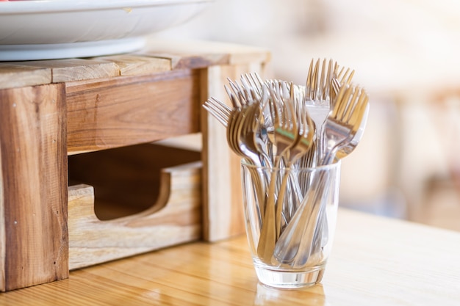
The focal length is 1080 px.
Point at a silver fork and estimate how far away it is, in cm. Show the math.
Pixel: (313, 199)
Edges: (289, 265), (357, 87)
Span in the image = √((357 − 289)² + (265 − 87)²) = 191 px
Real span ≈ 16.3 cm
Distance = focal length × real span ÷ span in the image = 1080 × 16.3 ÷ 191 = 92.2 cm
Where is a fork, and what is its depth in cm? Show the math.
Pixel: (284, 147)
Edges: (266, 261), (285, 82)
Span in the image = √((285 − 266)² + (261 − 82)²) = 180 px
Real span ≈ 15.2 cm
Distance = focal length × real span ÷ span in the image = 1080 × 15.2 ÷ 180 = 91.2 cm
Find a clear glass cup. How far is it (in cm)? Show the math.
Pixel: (289, 221)
Edges: (289, 288), (291, 167)
Span in the image = √((291 − 289)² + (288 − 167)²) = 121 px
Real span ≈ 10.4 cm
Distance = focal length × real span ÷ span in the image = 1080 × 10.4 ÷ 121 = 92.8 cm
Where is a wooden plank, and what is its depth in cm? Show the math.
Pixel: (221, 159)
Edges: (220, 238), (223, 65)
Span in the image = √((223 − 220)² + (238 − 65)²) = 173 px
Real span ≈ 18.1 cm
Distance = focal length × real span ÷ span in the image = 1080 × 18.1 ÷ 173 = 113.0 cm
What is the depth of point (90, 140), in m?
1.014
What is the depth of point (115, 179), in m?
1.310
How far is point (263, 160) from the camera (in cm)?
94.2
